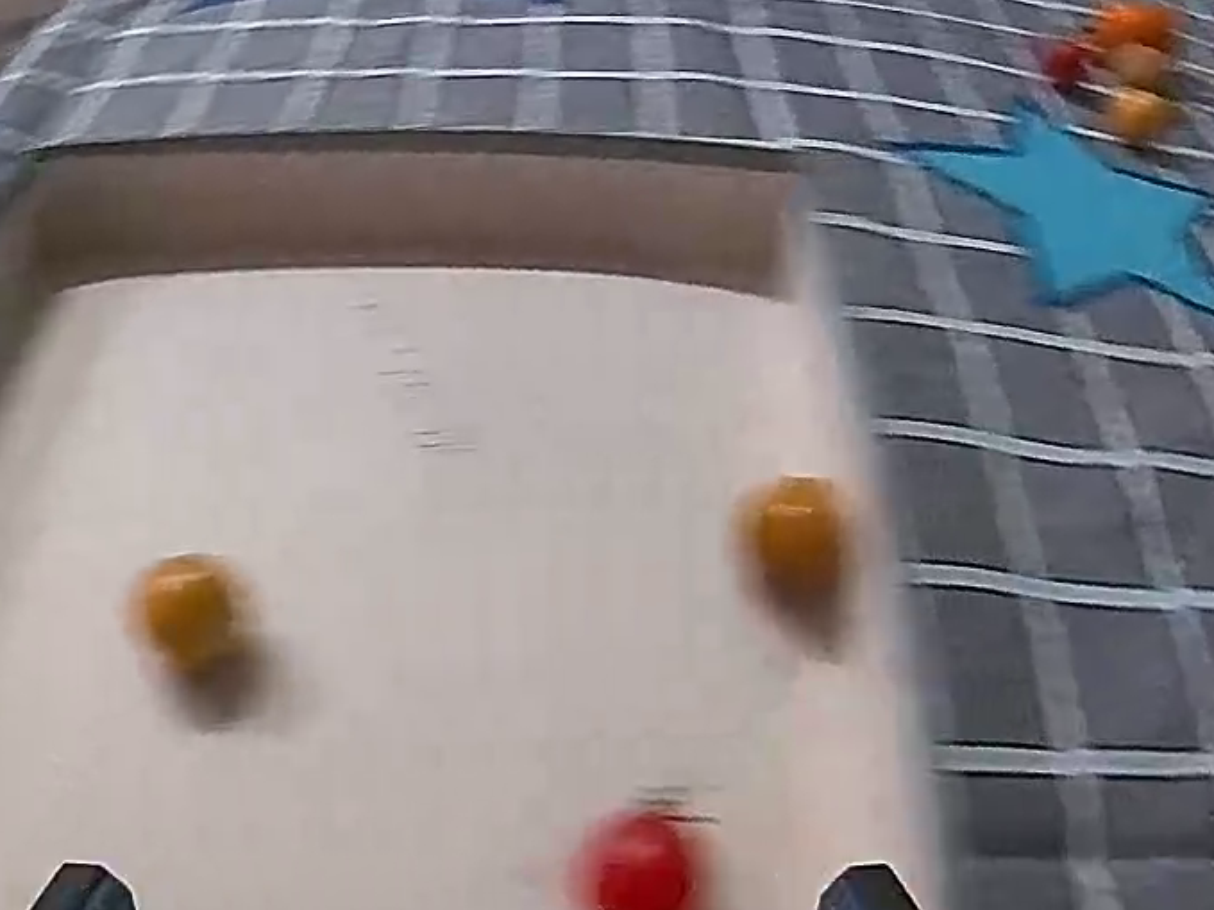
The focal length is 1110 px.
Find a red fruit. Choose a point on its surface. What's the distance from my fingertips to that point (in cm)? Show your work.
Where the fingertips would meet: at (474, 875), depth ≈ 13.1 cm
Red fruit: at (637, 862), depth ≈ 16.3 cm
Ahead = object depth - fingertip depth = 16.3 - 13.1 = 3.2 cm
Right of the fingertips ≈ 2.5 cm
Down from the fingertips ≈ 0.7 cm
Distance = √(ahead² + right² + down²) = √(3.2² + 2.5² + 0.7²) = 4.1 cm
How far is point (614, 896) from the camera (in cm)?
16.3
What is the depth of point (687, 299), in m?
0.269
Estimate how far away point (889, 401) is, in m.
0.249
